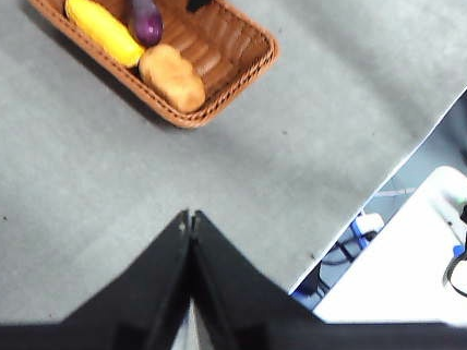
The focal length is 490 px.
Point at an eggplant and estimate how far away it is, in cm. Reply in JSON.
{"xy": [144, 14], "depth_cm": 60.6}
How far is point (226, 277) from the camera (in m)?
0.093
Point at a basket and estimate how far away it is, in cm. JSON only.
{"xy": [229, 50], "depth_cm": 66.8}
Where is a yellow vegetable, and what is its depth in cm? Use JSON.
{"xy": [88, 14], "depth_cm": 61.4}
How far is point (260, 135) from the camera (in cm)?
62.0
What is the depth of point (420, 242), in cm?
58.1
